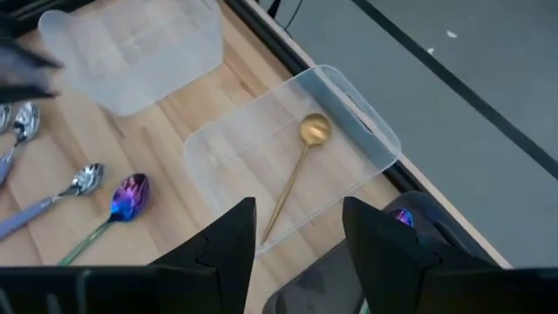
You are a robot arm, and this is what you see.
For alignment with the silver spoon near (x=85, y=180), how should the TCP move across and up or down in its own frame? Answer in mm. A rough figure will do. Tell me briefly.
Move 241 mm left and 89 mm down.

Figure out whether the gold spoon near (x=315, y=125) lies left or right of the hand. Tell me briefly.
That's right.

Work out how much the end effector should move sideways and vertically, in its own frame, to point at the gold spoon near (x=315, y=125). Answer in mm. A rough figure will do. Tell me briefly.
Move 36 mm right and 31 mm down.

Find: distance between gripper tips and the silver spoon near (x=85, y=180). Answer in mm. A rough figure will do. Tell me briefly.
That's about 333 mm.

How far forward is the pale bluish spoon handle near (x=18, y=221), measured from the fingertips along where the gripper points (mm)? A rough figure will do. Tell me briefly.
That'd be 186 mm.

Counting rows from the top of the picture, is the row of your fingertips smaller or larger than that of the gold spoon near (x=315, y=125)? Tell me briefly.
The row number is larger for the fingertips.

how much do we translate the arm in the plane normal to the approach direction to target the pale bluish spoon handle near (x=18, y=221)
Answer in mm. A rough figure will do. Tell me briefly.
Go 313 mm left and 130 mm down.

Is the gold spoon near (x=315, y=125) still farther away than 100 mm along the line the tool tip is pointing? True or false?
True

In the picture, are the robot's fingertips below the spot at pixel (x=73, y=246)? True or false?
False.

